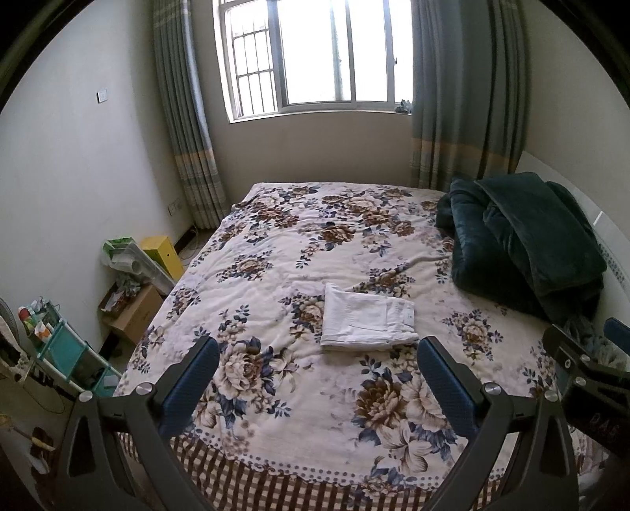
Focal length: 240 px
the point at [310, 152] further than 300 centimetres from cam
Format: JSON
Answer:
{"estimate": false}
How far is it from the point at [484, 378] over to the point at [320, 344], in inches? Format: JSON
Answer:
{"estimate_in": 21.5}
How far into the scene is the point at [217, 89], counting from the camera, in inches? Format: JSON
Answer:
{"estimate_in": 55.8}
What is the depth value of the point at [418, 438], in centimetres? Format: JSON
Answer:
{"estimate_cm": 47.4}
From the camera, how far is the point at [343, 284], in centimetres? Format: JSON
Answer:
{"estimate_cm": 91.3}
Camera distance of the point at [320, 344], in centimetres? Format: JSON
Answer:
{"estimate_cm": 68.9}
